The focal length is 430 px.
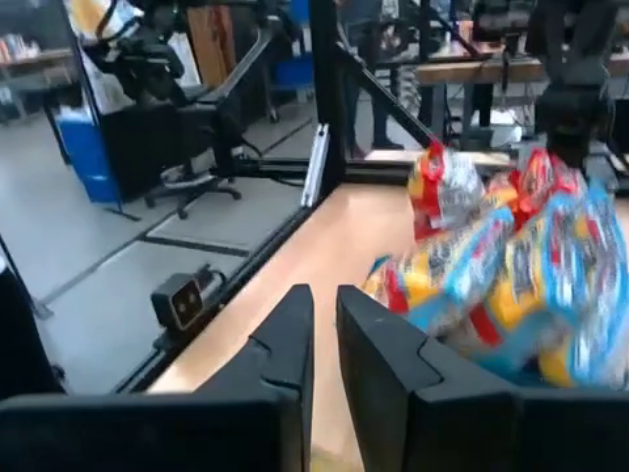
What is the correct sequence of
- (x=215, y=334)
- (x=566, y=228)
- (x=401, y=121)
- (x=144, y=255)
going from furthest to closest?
(x=144, y=255) → (x=401, y=121) → (x=215, y=334) → (x=566, y=228)

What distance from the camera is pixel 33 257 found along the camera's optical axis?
2.529 meters

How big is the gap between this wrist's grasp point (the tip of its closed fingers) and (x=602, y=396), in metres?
0.075

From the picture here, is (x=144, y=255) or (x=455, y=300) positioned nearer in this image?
(x=455, y=300)

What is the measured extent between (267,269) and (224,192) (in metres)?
2.763

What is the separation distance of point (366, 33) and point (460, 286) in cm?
208.4

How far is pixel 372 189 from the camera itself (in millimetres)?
753

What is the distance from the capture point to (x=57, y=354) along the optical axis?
5.573ft

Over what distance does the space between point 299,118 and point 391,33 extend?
2.370 metres

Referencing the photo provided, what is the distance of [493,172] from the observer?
2.379 feet

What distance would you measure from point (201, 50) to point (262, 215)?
7.250 ft

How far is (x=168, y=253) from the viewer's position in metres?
2.420

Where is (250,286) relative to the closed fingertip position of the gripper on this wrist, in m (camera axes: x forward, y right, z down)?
(0.410, -0.082, 0.043)

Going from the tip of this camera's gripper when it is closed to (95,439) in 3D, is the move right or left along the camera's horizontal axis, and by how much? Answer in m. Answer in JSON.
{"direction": "left", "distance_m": 0.022}

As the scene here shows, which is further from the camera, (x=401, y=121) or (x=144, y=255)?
(x=144, y=255)

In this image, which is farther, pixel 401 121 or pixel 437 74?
pixel 437 74

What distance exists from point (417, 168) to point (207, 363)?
29.7 centimetres

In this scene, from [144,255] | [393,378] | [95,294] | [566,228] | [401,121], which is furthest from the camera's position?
[144,255]

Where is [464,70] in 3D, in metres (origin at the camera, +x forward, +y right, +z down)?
(1.855, 0.640, -0.710)

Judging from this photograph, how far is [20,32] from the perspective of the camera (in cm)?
403.4

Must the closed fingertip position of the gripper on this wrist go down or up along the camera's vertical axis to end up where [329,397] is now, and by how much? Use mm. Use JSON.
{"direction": "down", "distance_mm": 118}

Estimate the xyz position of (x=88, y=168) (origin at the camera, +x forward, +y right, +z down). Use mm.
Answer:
(3125, -1723, -514)

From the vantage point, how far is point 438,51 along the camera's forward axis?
7.151 ft

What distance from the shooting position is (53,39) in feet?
13.714

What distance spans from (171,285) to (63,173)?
13.875ft

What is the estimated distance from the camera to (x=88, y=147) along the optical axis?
9.843ft

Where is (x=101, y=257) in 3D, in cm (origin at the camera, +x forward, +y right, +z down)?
(245.0, -126.9, 12.9)
